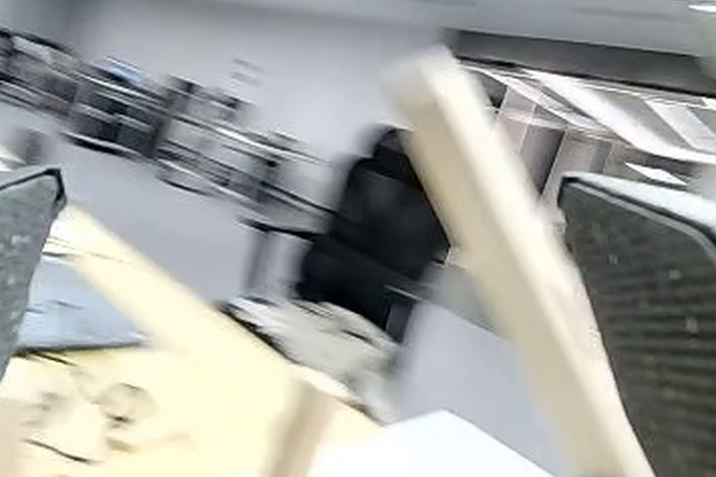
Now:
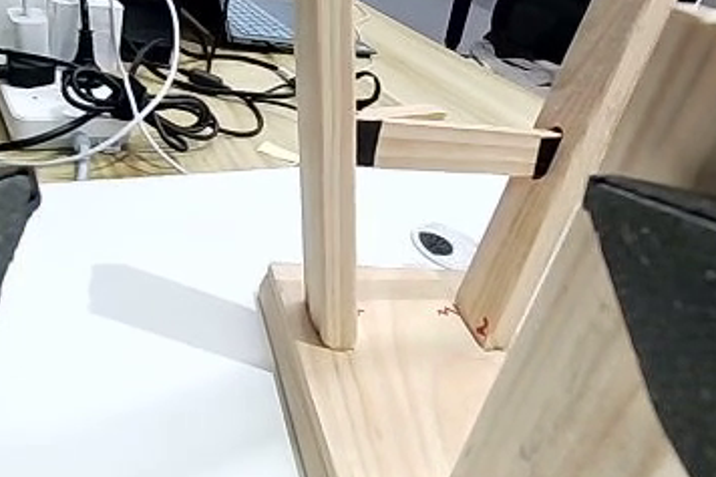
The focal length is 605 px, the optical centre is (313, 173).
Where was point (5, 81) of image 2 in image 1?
out of view
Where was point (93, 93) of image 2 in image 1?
out of view
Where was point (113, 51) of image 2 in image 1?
out of view
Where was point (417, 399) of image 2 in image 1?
out of view
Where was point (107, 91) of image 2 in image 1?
out of view
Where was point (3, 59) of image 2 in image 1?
out of view
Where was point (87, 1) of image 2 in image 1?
out of view
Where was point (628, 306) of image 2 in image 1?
on the gripper
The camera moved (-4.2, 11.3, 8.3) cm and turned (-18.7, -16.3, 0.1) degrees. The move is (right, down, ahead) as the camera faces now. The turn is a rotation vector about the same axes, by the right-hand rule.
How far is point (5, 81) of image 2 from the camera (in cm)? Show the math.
Match in image 1: out of view, so can't triangulate
Depth by eye: about 50.1 cm
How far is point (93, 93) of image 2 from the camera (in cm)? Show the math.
Match in image 1: out of view, so can't triangulate
Depth by eye: about 50.3 cm
